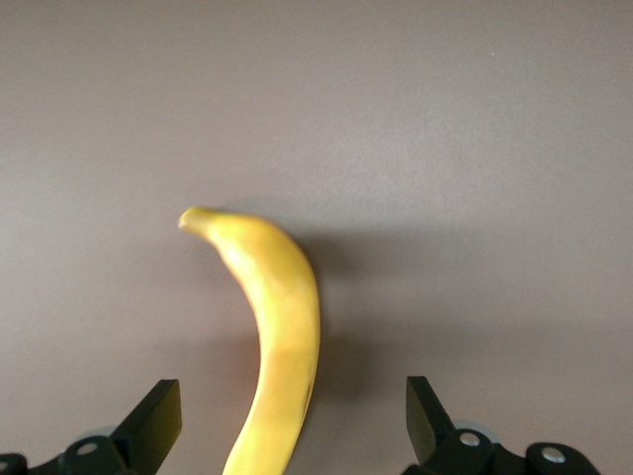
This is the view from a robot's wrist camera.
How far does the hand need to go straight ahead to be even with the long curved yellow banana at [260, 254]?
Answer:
2.2 in
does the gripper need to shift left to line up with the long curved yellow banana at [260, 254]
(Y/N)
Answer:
Y
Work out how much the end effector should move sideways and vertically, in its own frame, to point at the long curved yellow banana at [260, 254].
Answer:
left by 0.9 in, up by 2.0 in
